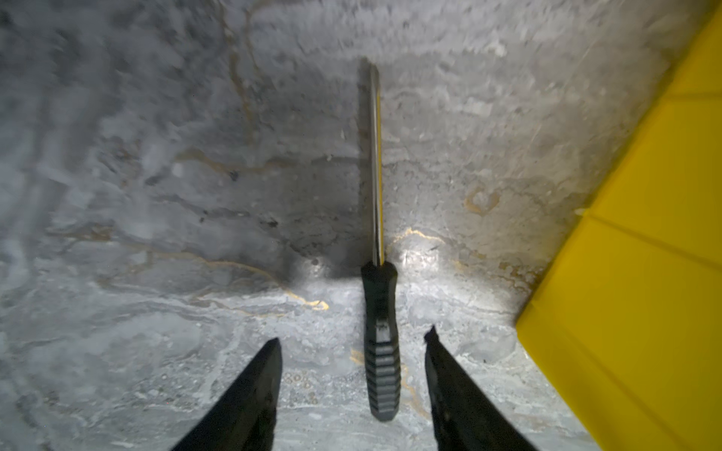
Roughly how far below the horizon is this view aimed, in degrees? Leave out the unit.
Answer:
70
